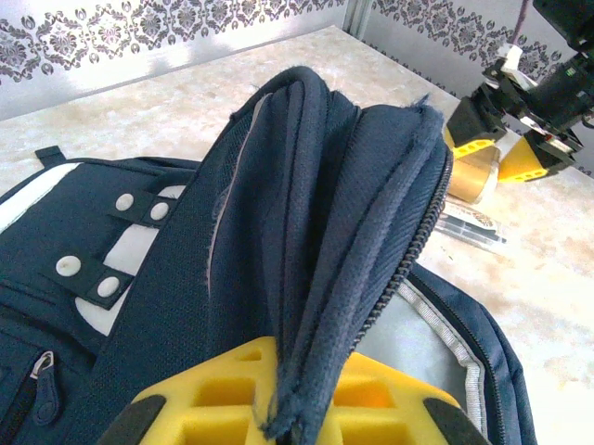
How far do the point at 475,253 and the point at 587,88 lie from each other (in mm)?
193

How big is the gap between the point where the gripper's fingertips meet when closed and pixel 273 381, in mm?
27

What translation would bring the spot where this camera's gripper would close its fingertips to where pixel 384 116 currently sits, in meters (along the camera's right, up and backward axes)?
(0.023, 0.062, 0.000)

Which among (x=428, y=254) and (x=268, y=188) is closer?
(x=268, y=188)

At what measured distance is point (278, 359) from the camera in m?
0.072

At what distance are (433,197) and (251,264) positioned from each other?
0.062m

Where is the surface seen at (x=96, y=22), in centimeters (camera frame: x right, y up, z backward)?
(-25.1, 26.2, -46.5)

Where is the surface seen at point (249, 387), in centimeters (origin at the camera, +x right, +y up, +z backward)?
(-0.8, -3.2, -7.1)

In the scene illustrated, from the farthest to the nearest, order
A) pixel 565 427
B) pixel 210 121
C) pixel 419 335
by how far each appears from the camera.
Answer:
pixel 210 121, pixel 565 427, pixel 419 335

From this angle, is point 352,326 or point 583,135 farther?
point 583,135

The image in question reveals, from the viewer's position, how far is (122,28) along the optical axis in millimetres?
492

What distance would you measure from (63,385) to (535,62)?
29.81 inches

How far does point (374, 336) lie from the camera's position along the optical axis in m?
0.220

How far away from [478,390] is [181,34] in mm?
590

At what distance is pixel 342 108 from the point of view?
0.334ft

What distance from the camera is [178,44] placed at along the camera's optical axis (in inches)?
22.14

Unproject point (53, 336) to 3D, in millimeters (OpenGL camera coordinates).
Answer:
(-159, -74, -242)

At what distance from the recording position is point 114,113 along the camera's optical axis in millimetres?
489

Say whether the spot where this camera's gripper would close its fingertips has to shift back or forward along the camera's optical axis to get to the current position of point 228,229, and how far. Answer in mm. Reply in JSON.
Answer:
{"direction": "forward", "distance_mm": 24}

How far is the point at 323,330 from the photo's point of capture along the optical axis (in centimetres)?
6.1

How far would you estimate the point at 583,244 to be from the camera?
45.7 centimetres

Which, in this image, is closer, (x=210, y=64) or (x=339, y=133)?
(x=339, y=133)

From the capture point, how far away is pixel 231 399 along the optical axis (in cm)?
7.2

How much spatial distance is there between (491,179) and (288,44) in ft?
1.482

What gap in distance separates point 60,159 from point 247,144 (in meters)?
0.391

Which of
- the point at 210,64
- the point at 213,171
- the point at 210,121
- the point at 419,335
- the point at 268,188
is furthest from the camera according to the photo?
the point at 210,64

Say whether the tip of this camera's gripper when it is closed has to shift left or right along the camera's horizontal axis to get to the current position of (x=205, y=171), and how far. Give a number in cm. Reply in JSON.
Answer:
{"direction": "left", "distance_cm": 4.1}
